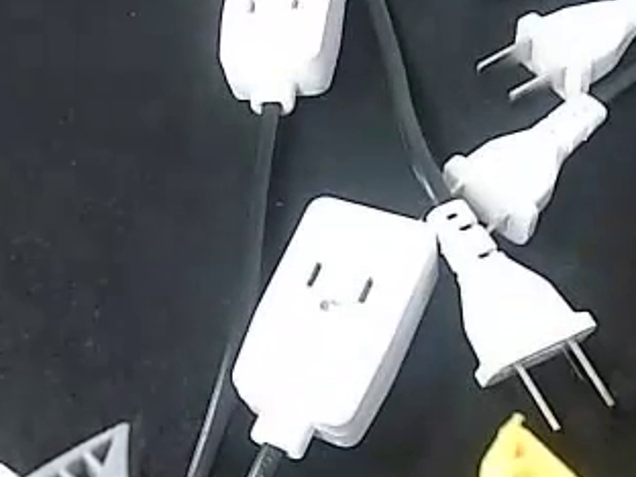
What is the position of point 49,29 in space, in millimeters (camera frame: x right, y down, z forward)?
(-83, -65, 285)

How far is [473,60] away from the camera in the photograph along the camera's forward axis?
0.25 metres

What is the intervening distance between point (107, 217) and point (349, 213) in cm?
7.2

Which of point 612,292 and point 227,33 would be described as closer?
point 612,292

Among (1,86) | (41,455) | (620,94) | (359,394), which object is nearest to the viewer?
(359,394)

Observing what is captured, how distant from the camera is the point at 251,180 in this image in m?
0.24

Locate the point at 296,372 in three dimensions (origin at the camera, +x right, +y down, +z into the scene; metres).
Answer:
(-0.004, 0.028, 0.192)

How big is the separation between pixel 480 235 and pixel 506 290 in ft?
0.05

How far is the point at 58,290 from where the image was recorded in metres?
0.23

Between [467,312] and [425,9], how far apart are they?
0.10 meters

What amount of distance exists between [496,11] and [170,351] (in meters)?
0.12

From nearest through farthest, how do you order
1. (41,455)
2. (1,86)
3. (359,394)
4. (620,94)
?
(359,394) < (41,455) < (620,94) < (1,86)

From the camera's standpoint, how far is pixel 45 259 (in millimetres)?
239

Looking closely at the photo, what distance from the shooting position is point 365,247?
20.4 cm

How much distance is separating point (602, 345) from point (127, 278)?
111mm

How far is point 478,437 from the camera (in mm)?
198

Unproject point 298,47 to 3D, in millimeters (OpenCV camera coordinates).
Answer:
(-5, -48, 240)

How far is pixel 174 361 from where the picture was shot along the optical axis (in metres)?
0.22

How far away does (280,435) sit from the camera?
18.9 centimetres

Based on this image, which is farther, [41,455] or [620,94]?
[620,94]

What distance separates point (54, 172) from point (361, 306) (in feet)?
0.35

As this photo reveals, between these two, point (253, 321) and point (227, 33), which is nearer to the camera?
point (253, 321)

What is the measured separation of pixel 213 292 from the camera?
226mm
